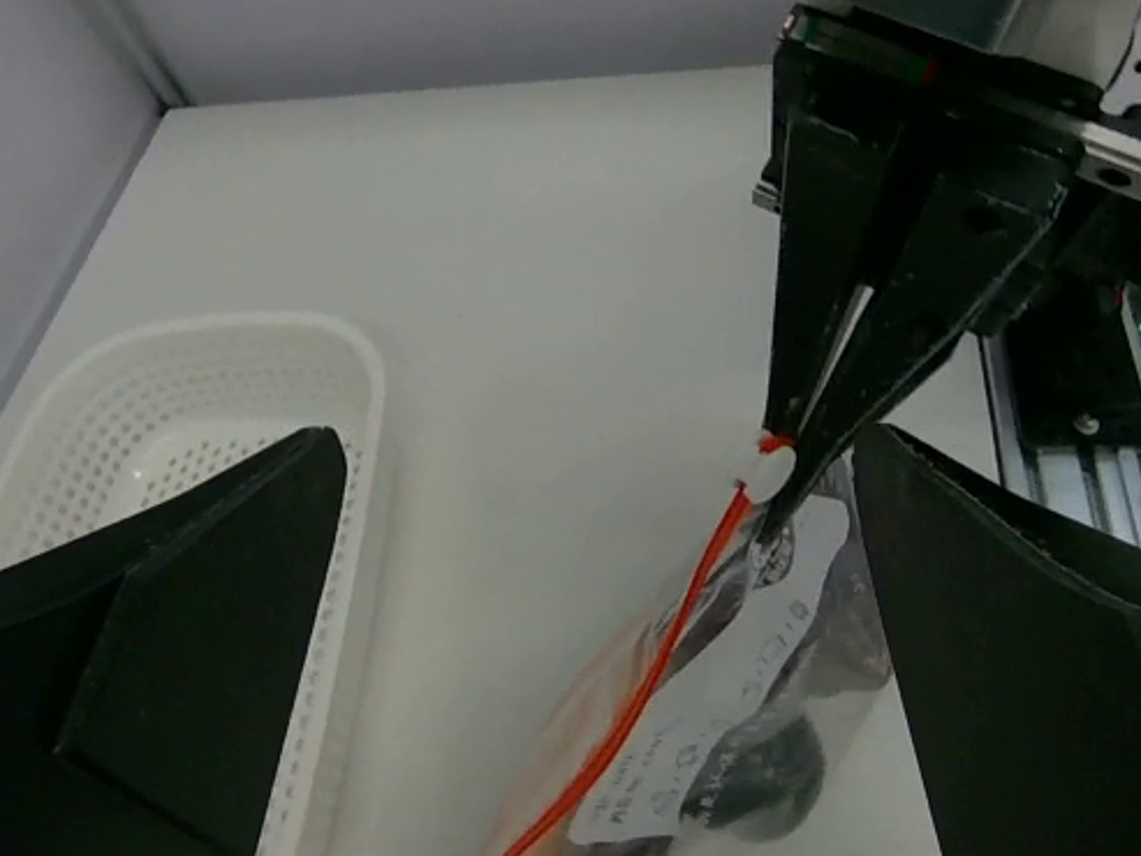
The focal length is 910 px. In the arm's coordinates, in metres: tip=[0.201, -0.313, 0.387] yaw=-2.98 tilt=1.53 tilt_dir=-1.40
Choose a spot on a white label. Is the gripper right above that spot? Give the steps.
White label: pixel (723, 685)
Where the gripper would land: (753, 832)
Error right in the picture ≈ 0.006 m (as if seen from straight overhead; perspective puts the point's pixel left of the landing spot)
Error up in the picture ≈ 0.010 m
Picture right, in the arm's axes = (cos(yaw), sin(yaw)) = (cos(-2.98), sin(-2.98)) = (-0.987, -0.161)
Picture up, in the arm's axes = (-sin(yaw), cos(yaw)) = (0.161, -0.987)
Move = error right × picture right + error up × picture up = 0.006 × (-0.987, -0.161) + 0.010 × (0.161, -0.987) = (-0.004, -0.011) m
New position = tip + move = (0.201, -0.313) + (-0.004, -0.011) = (0.197, -0.324) m
Length of the move = √((-0.004)² + (-0.011)²) = 0.012 m
Lined up (within 0.02 m)? 0.012 < 0.02, so yes
